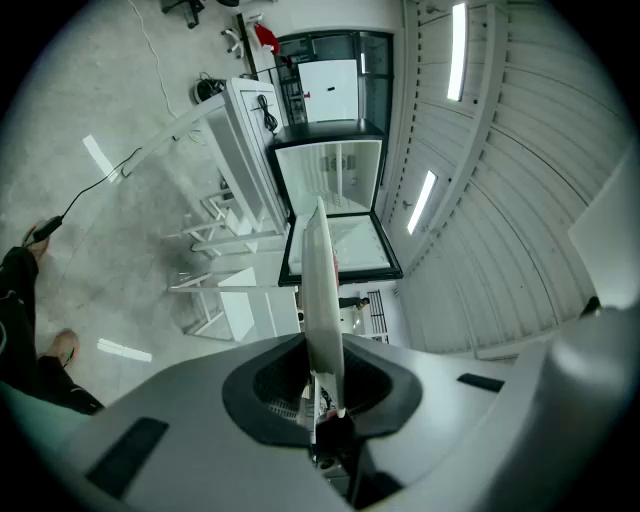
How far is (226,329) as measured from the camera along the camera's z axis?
48.23 inches

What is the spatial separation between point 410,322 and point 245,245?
402.5cm

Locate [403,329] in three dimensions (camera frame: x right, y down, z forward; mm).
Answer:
(2187, 1935, 3420)

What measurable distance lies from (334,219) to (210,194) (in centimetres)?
117.5

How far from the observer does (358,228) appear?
72.4cm

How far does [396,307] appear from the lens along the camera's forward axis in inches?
146.47

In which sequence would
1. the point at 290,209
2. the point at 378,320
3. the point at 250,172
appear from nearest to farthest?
1. the point at 250,172
2. the point at 290,209
3. the point at 378,320

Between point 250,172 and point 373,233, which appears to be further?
point 373,233

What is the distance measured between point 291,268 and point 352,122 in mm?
771

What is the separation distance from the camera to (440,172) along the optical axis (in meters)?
1.94

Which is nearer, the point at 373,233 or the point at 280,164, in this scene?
the point at 280,164

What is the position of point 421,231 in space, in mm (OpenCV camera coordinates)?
(2120, -501, 2783)

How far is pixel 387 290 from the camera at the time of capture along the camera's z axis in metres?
3.97

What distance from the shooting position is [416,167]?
263.1 cm

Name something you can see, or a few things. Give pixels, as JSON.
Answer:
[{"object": "plate", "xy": [318, 291]}]

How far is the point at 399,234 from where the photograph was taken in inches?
153.85

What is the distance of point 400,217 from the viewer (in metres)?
3.75

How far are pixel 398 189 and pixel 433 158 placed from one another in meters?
1.70
